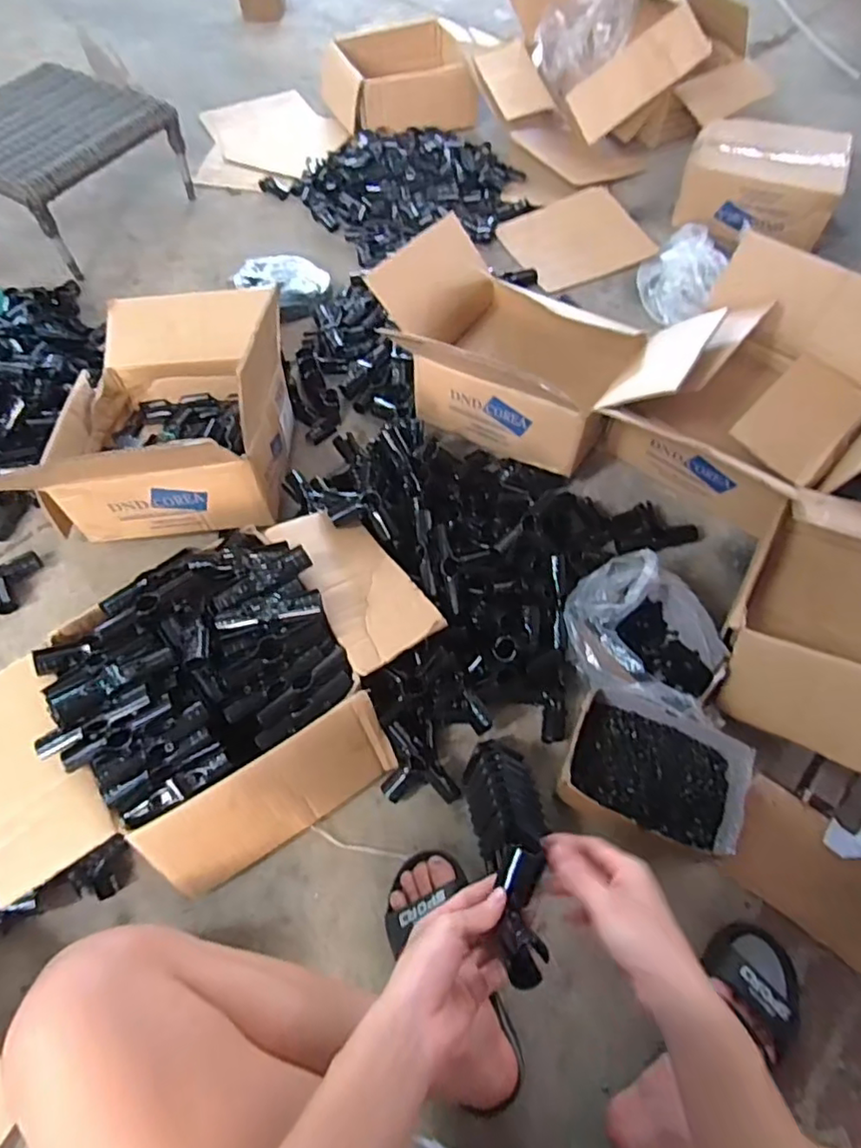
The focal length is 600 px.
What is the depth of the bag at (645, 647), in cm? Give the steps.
Endpoints: (647, 549), (647, 702)
Actual size ~ 21.0 cm
Size in the image = 702 - 549 = 153 px
Depth = focal length * actual size / size in the image = 600 * 21.0 / 153 = 82.4 cm
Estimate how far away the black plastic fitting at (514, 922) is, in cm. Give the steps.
Endpoints: (519, 846), (524, 990)
Actual size ~ 12.0 cm
Size in the image = sqrt((524 - 519)**2 + (990 - 846)**2) = 144 px
Depth = focal length * actual size / size in the image = 600 * 12.0 / 144 = 50.0 cm
